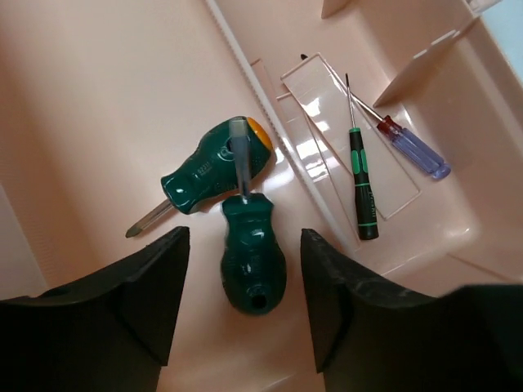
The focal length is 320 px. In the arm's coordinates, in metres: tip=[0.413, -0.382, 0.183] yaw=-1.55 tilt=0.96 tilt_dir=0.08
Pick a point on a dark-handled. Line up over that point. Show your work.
Dark-handled: at (359, 184)
Spot straight below the gripper: (246, 234)
Offset right in the image ≈ 0.085 m
Offset up in the image ≈ 0.040 m
Image right, in the arm's axes = (cos(yaw), sin(yaw)) = (cos(-1.55), sin(-1.55)) = (0.021, -1.000)
Image up, in the arm's axes = (-sin(yaw), cos(yaw)) = (1.000, 0.021)
Move = offset right × image right + offset up × image up = 0.085 × (0.021, -1.000) + 0.040 × (1.000, 0.021) = (0.042, -0.084) m
Goal = tip + move = (0.413, -0.382) + (0.042, -0.084) = (0.455, -0.466) m
Length of the move = √(0.042² + (-0.084)²) = 0.094 m
Lined up to begin with (within 0.02 m)? 0.094 ≥ 0.02, so no
